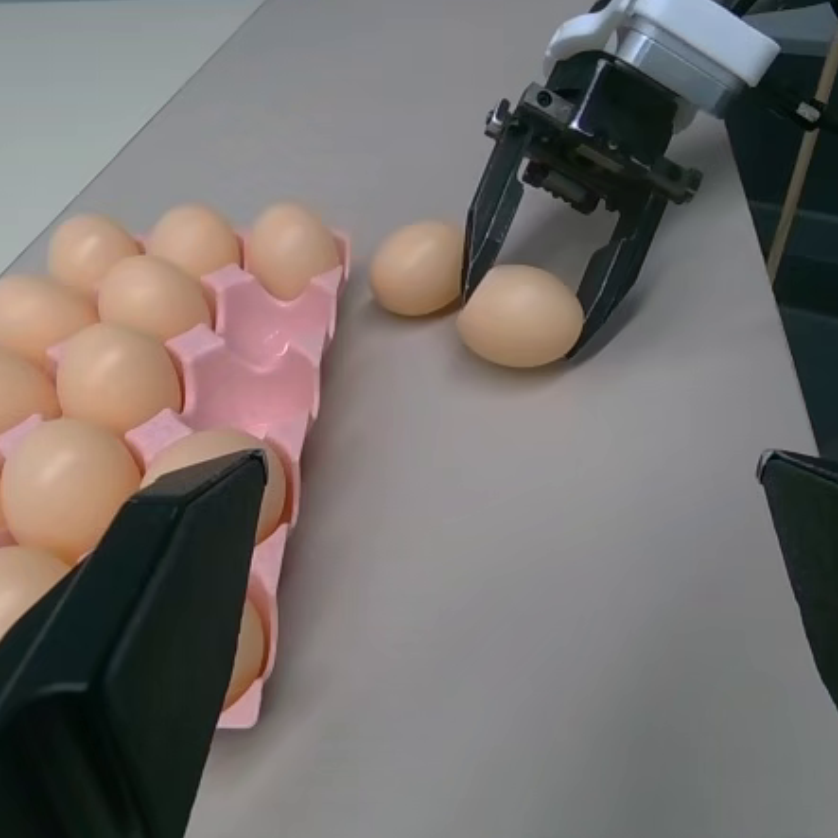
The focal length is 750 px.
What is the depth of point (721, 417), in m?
0.271
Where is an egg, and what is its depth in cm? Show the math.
Pixel: (521, 322)
Endpoints: (477, 289), (568, 350)
Size in pixels = √((568 - 477)² + (350 - 289)²) = 110 px
Actual size ≈ 4.2 cm
Distance = focal length × actual size / size in pixels = 750 × 4.2 / 110 = 28.6 cm
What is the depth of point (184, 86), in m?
0.549
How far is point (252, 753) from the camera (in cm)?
19.8
